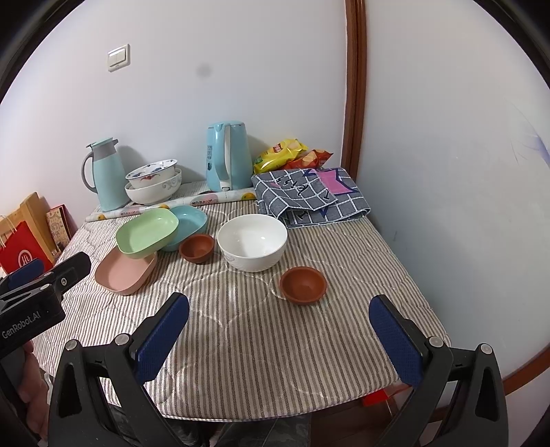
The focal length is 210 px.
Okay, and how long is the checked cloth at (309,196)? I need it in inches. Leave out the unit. 10.7
